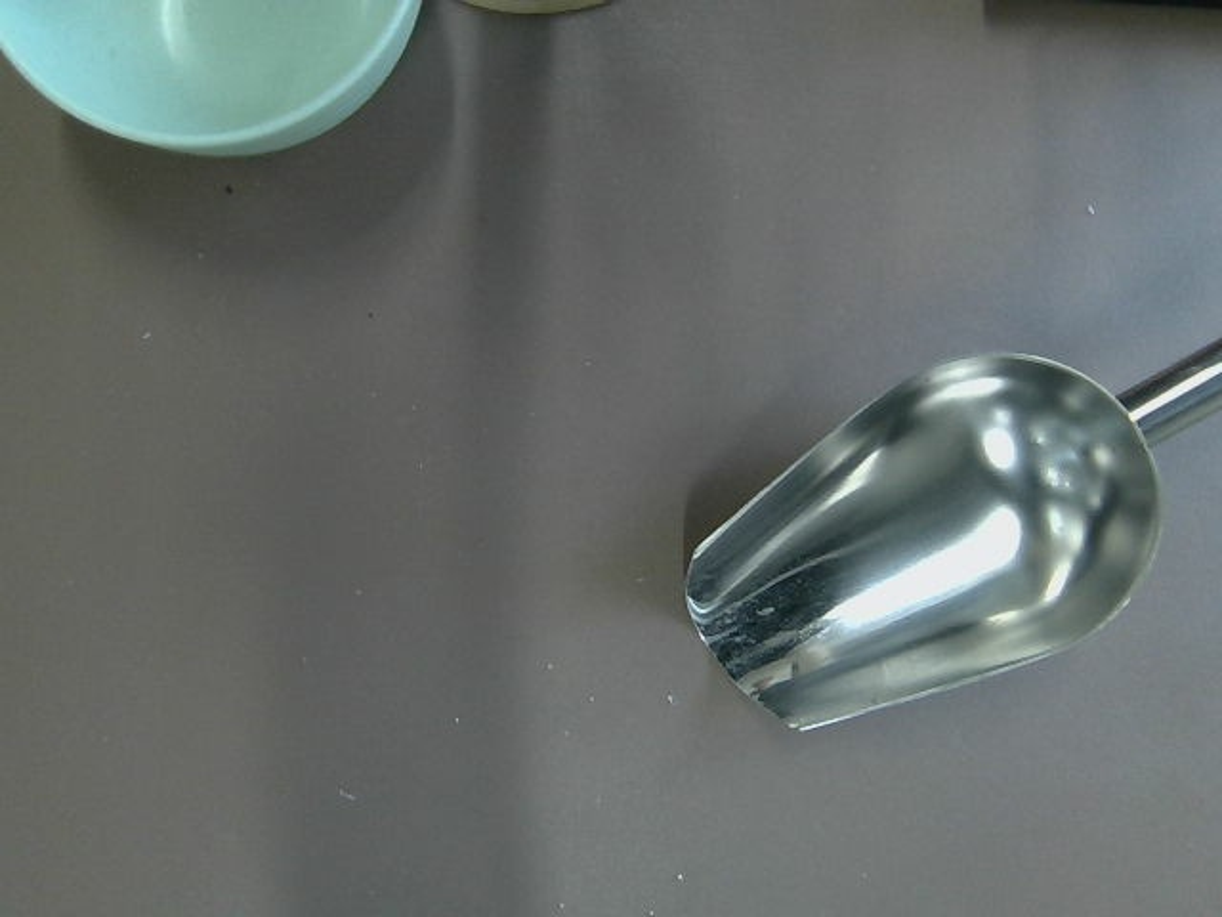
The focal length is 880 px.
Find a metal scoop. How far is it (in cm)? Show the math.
Pixel: (936, 537)
Edges: (690, 612), (1152, 458)
Span in pixels = √((1152 − 690)² + (612 − 458)²) = 487 px
Real span ≈ 14.9 cm
Distance = focal length × real span ÷ span in pixels = 880 × 14.9 ÷ 487 = 26.9 cm
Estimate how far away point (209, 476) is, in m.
0.307
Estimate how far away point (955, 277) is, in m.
0.306
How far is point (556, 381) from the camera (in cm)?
30.7
